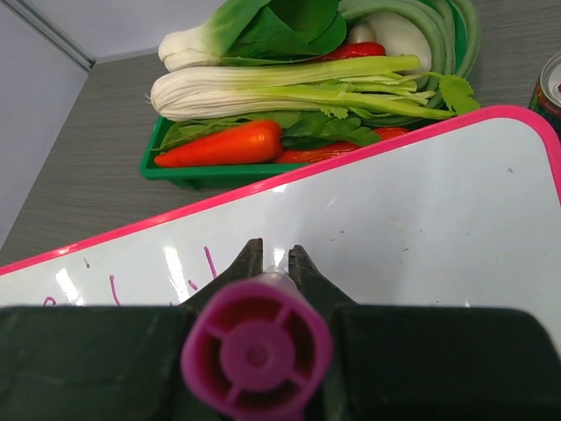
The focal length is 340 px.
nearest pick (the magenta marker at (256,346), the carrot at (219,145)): the magenta marker
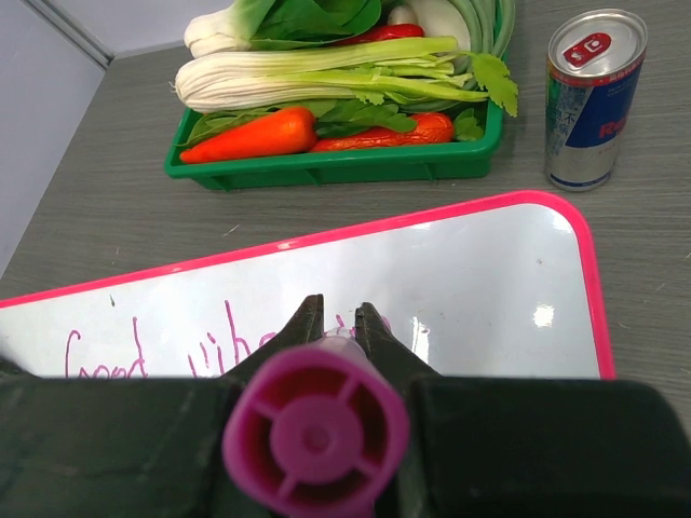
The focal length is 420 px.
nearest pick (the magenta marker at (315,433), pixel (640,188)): the magenta marker at (315,433)
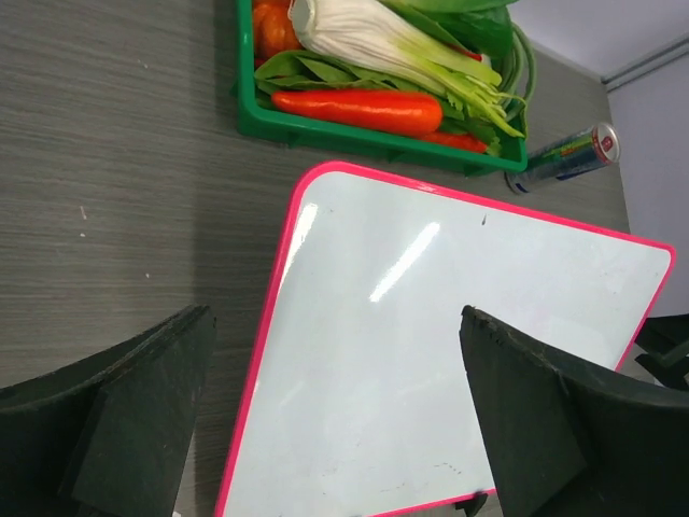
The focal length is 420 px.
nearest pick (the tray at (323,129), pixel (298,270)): pixel (298,270)
